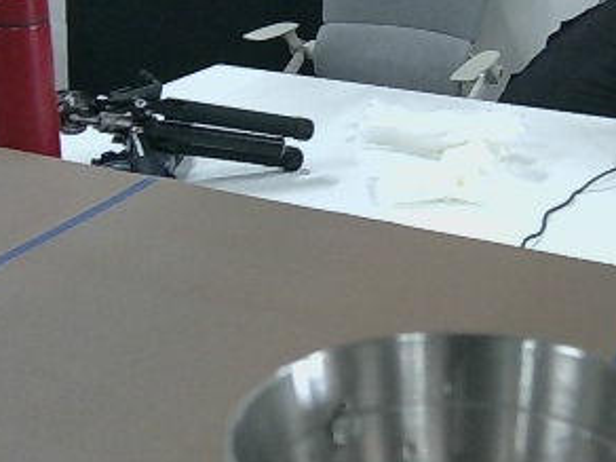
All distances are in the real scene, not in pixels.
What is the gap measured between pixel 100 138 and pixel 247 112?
169 mm

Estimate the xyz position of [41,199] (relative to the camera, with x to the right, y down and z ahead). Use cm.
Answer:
(-20.2, -2.4, 75.9)

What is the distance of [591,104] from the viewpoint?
137.9cm

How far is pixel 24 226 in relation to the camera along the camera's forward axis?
714mm

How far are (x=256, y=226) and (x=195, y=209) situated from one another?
2.24 inches

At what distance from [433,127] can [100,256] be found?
0.585 meters

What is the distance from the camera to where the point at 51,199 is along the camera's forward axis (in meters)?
0.759

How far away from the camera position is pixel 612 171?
1108mm

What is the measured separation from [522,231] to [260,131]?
30.7cm

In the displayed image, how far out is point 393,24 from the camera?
235.6 cm

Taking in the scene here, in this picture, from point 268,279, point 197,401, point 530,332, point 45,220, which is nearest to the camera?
point 197,401

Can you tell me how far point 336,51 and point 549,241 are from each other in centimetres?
150.1

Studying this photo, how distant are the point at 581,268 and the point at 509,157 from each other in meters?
0.521

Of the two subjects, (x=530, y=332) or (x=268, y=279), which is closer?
(x=530, y=332)

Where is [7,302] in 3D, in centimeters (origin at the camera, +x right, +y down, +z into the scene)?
(-18.3, 4.3, 61.1)

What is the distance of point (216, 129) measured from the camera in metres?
1.058

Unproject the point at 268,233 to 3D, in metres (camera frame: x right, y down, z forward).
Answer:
(-0.028, 0.001, 0.705)

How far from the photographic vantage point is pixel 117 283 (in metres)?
0.634

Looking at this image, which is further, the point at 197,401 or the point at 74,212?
the point at 74,212

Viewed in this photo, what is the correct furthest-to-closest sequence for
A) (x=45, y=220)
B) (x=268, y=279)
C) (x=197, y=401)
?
(x=45, y=220), (x=268, y=279), (x=197, y=401)

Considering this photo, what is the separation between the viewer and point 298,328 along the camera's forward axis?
1.897 ft

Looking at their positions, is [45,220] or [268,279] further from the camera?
[45,220]

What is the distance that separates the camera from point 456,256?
667mm
